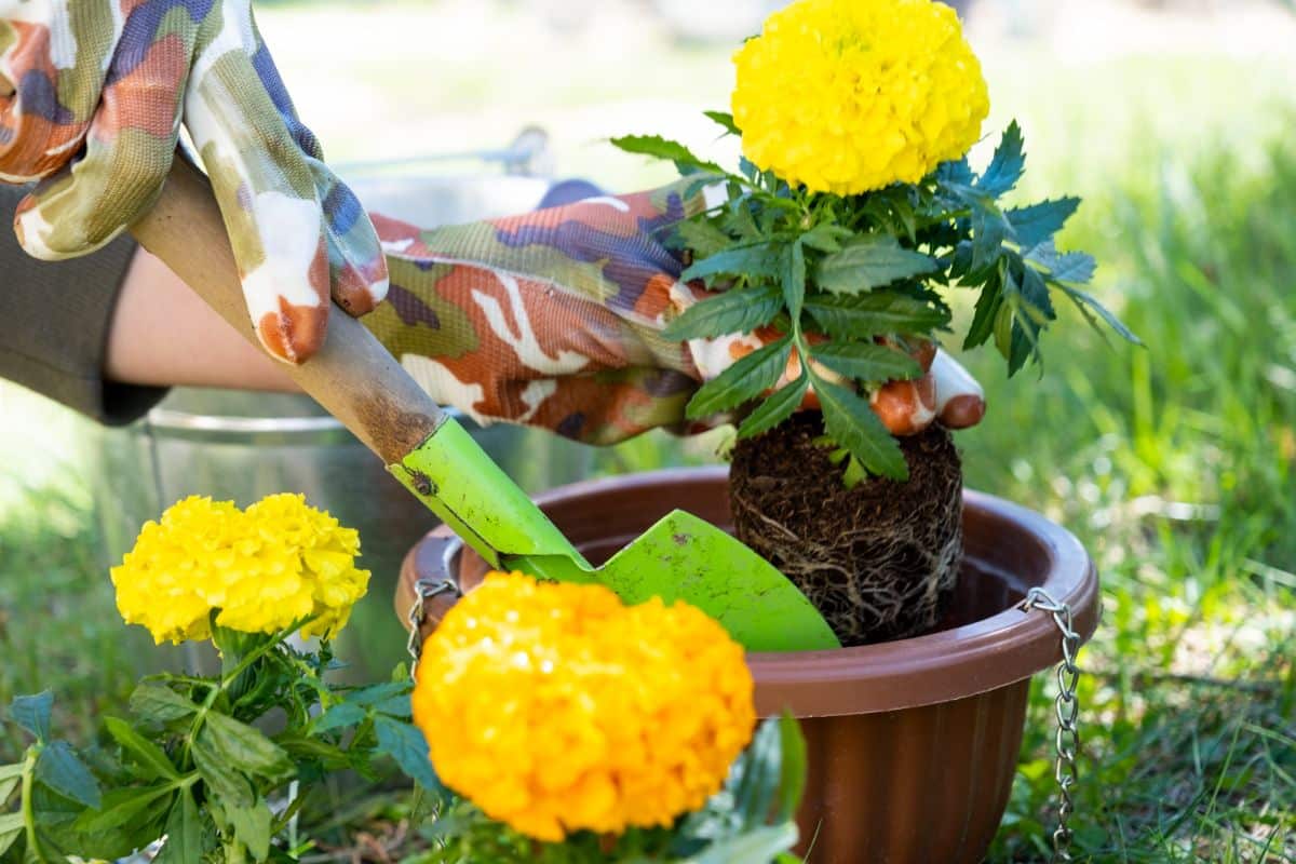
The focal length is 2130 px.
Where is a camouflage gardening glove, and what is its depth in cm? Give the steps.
Position in the image: (583, 322)
Endpoints: (391, 285), (983, 404)
Size in pixels = sqrt((983 - 391)^2 + (404 - 285)^2) = 604 px
Actual size ≈ 22.0 cm
Distance from the camera = focal length * actual size / size in pixels = 2130 * 22.0 / 604 = 77.6 cm
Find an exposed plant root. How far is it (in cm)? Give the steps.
Position in the image: (854, 528)
Endpoints: (734, 461), (953, 585)
Size in pixels = sqrt((953 - 734)^2 + (585 - 461)^2) = 252 px
Actual size ≈ 8.5 cm
Distance from the camera = focal length * actual size / size in pixels = 2130 * 8.5 / 252 = 71.8 cm
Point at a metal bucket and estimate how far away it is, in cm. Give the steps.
Position in the image: (320, 442)
Endpoints: (106, 563), (553, 186)
Size in pixels = sqrt((553 - 106)^2 + (563 - 186)^2) = 585 px
Actual size ≈ 24.6 cm
Distance from the camera = focal length * actual size / size in pixels = 2130 * 24.6 / 585 = 89.6 cm
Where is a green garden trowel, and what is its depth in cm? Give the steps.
Position in the image: (469, 469)
Endpoints: (132, 231), (837, 645)
Size in pixels = sqrt((837 - 132)^2 + (645 - 231)^2) = 818 px
Actual size ≈ 25.9 cm
Distance from the camera = focal length * actual size / size in pixels = 2130 * 25.9 / 818 = 67.4 cm
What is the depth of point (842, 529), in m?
0.717
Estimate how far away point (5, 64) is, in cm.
64.0
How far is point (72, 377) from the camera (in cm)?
84.3
